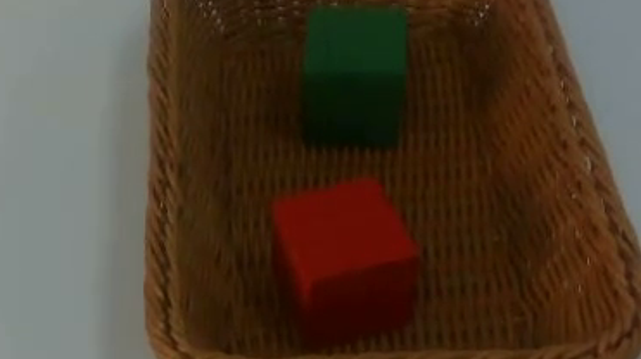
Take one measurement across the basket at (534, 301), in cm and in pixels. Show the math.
Actual span ≈ 19.7 cm
Opposite edges: (148, 175), (604, 156)
Apparent span = sqrt((604 - 148)^2 + (175 - 156)^2) = 456 px
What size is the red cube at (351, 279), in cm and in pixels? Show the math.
Actual span ≈ 6.6 cm
Opposite edges: (330, 189), (364, 335)
Apparent span = sqrt((364 - 330)^2 + (335 - 189)^2) = 150 px
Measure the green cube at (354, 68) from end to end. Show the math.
Actual span ≈ 6.8 cm
Opposite edges: (354, 7), (354, 144)
Apparent span = 144 - 7 = 137 px
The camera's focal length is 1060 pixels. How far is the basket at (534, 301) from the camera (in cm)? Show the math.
Depth = focal length * actual span / apparent span = 1060 * 19.7 / 456 = 45.8 cm
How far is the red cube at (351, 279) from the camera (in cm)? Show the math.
Depth = focal length * actual span / apparent span = 1060 * 6.6 / 150 = 46.6 cm
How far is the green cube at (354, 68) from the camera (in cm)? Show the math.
Depth = focal length * actual span / apparent span = 1060 * 6.8 / 137 = 52.6 cm
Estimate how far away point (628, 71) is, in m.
0.584
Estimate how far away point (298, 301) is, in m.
0.456
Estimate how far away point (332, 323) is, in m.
0.459
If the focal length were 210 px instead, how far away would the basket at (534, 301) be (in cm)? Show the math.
Depth = focal length * actual span / apparent span = 210 * 19.7 / 456 = 9.1 cm
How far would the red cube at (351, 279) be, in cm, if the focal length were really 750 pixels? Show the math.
Depth = focal length * actual span / apparent span = 750 * 6.6 / 150 = 33.0 cm
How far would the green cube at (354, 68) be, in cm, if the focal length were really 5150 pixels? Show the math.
Depth = focal length * actual span / apparent span = 5150 * 6.8 / 137 = 255.6 cm
